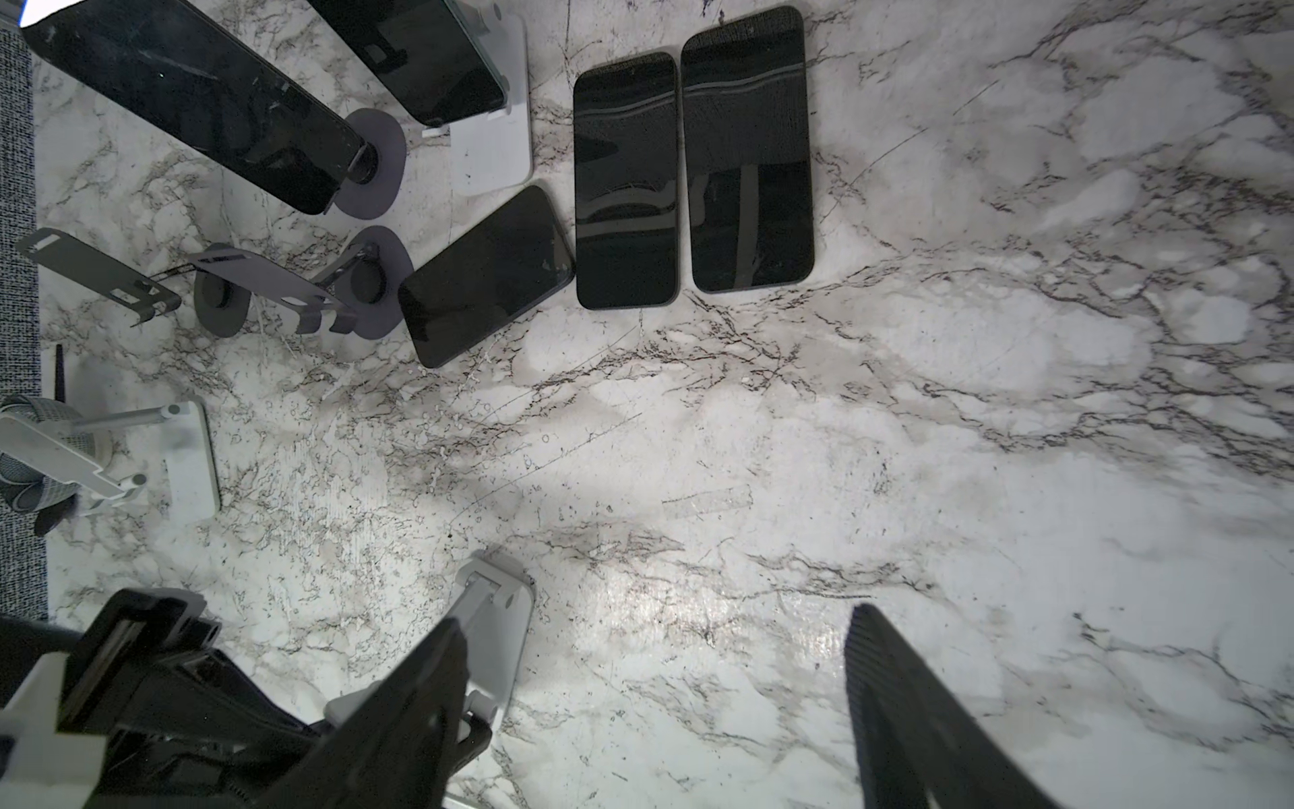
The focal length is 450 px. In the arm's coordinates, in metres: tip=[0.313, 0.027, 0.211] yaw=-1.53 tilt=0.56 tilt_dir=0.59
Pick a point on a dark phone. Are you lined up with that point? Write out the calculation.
Dark phone: at (406, 38)
Where the gripper would land: (723, 475)
Gap right in the image ≈ -0.163 m
Gap up in the image ≈ 0.235 m
Image right, in the arm's axes = (cos(yaw), sin(yaw)) = (cos(-1.53), sin(-1.53)) = (0.041, -0.999)
Image up, in the arm's axes = (-sin(yaw), cos(yaw)) = (0.999, 0.041)
Move = gap right · image right + gap up · image up = -0.163 · (0.041, -0.999) + 0.235 · (0.999, 0.041) = (0.228, 0.172) m
Goal = tip + move = (0.313, 0.027) + (0.228, 0.172) = (0.541, 0.199) m
Length of the move = √(0.228² + 0.172²) = 0.286 m
Lined up (within 0.02 m)? 0.286 ≥ 0.02, so no
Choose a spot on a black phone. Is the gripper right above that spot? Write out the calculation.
Black phone: at (505, 265)
Where the gripper would land: (723, 475)
Gap right in the image ≈ -0.152 m
Gap up in the image ≈ 0.135 m
Image right, in the arm's axes = (cos(yaw), sin(yaw)) = (cos(-1.53), sin(-1.53)) = (0.041, -0.999)
Image up, in the arm's axes = (-sin(yaw), cos(yaw)) = (0.999, 0.041)
Move = gap right · image right + gap up · image up = -0.152 · (0.041, -0.999) + 0.135 · (0.999, 0.041) = (0.129, 0.157) m
Goal = tip + move = (0.313, 0.027) + (0.129, 0.157) = (0.442, 0.184) m
Length of the move = √(0.129² + 0.157²) = 0.203 m
Lined up (within 0.02 m)? 0.203 ≥ 0.02, so no
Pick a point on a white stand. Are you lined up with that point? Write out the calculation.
White stand: at (492, 136)
Where the gripper would land: (723, 475)
Gap right in the image ≈ -0.160 m
Gap up in the image ≈ 0.222 m
Image right, in the arm's axes = (cos(yaw), sin(yaw)) = (cos(-1.53), sin(-1.53)) = (0.041, -0.999)
Image up, in the arm's axes = (-sin(yaw), cos(yaw)) = (0.999, 0.041)
Move = gap right · image right + gap up · image up = -0.160 · (0.041, -0.999) + 0.222 · (0.999, 0.041) = (0.215, 0.169) m
Goal = tip + move = (0.313, 0.027) + (0.215, 0.169) = (0.528, 0.196) m
Length of the move = √(0.215² + 0.169²) = 0.273 m
Lined up (within 0.02 m)? 0.273 ≥ 0.02, so no
